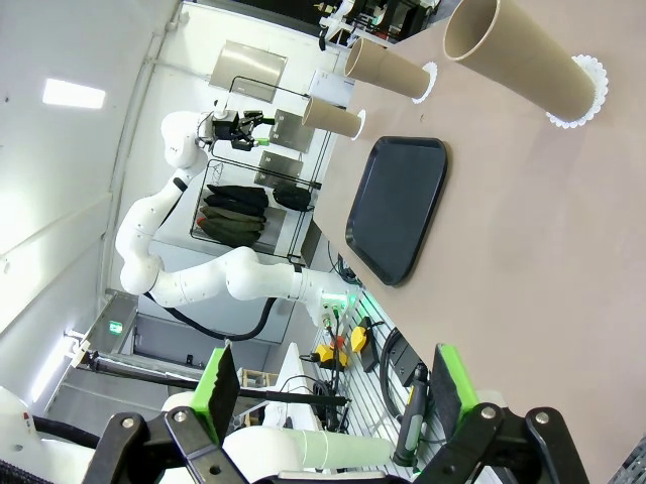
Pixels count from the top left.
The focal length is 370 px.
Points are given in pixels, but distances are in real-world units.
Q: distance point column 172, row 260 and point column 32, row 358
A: 2.10 m
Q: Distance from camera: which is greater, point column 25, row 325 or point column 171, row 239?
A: point column 171, row 239
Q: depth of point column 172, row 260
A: 4.14 m
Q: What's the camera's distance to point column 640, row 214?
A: 0.23 m
